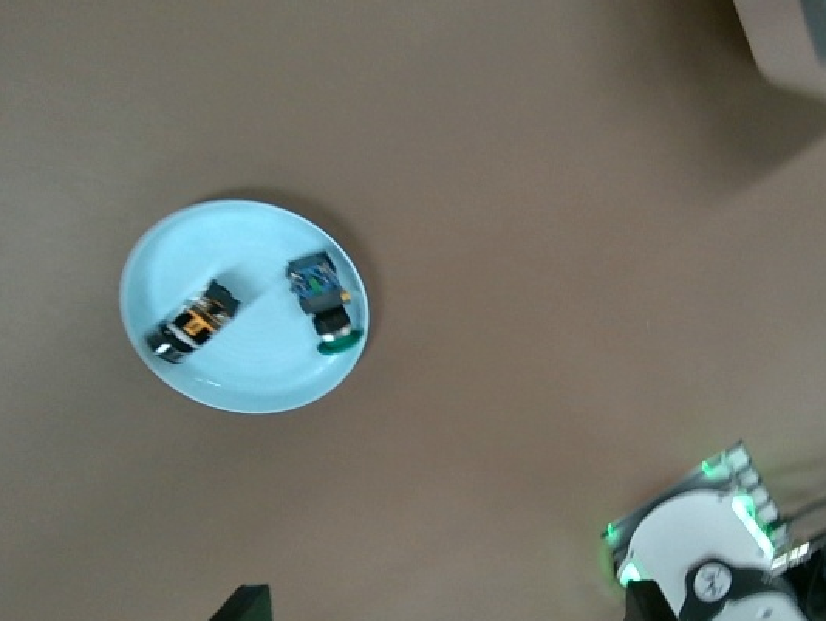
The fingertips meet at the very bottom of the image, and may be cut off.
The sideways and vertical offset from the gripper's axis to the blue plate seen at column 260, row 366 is 19.2 centimeters to the left and 3.0 centimeters up.
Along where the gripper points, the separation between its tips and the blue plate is 36.3 centimeters.
